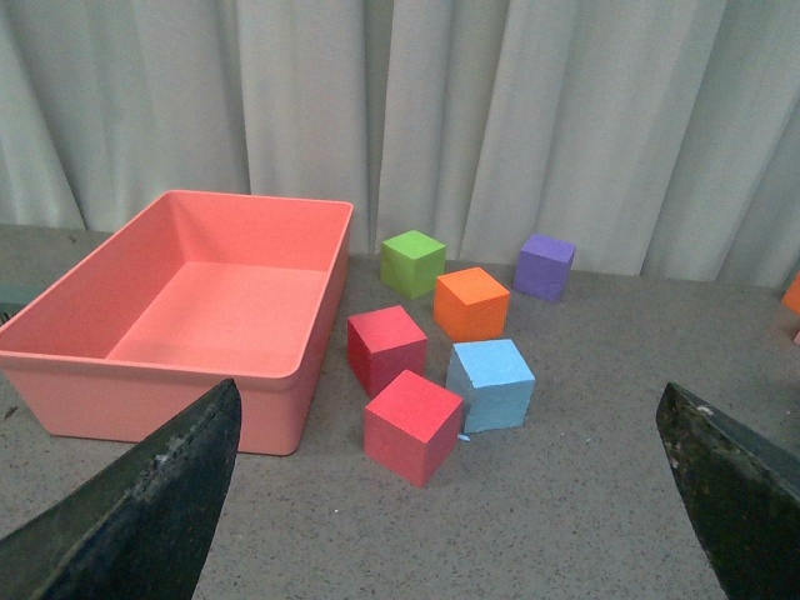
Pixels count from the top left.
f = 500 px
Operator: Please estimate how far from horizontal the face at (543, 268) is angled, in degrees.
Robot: 88
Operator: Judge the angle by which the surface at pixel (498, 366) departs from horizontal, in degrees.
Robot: 1
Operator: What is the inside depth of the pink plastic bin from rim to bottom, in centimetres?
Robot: 10
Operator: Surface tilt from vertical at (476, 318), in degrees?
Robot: 1
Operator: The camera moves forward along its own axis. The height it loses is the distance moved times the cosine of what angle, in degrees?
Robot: 57
